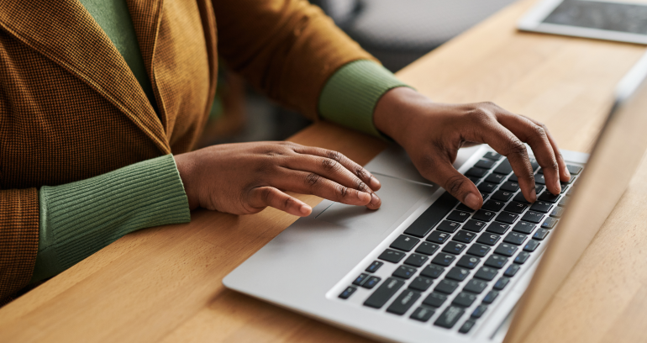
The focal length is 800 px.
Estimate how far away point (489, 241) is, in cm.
63.3
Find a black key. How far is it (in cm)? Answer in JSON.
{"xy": [432, 215], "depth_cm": 68.1}
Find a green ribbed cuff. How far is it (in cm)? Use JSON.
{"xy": [107, 212], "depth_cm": 69.3}
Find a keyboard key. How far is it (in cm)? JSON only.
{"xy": [384, 292], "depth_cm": 59.0}
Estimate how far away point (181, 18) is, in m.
0.83
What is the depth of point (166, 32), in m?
0.80
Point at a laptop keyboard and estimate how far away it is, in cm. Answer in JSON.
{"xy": [465, 248], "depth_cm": 62.7}
